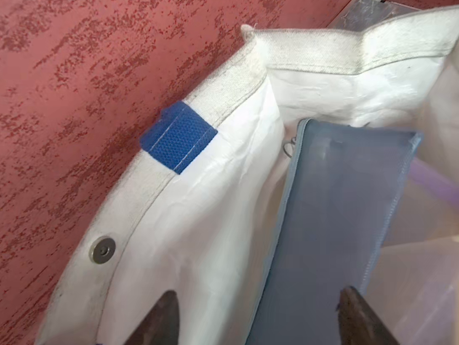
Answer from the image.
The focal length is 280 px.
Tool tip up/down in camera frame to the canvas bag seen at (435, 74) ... up
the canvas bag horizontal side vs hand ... right
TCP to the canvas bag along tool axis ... 118mm
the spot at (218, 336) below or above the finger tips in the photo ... below
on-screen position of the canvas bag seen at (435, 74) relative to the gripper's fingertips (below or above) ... above
